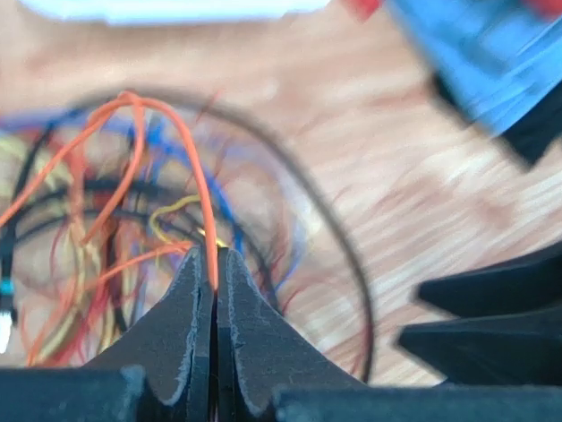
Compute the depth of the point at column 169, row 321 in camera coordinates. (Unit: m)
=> Maybe 0.094 m.
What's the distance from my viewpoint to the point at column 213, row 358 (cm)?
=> About 8.6 cm from the camera.
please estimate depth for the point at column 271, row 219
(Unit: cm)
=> Estimated at 48.9 cm.
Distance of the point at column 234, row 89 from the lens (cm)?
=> Roughly 50.7 cm from the viewpoint.
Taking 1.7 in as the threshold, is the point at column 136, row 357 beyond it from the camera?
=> yes
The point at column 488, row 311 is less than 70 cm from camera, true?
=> yes
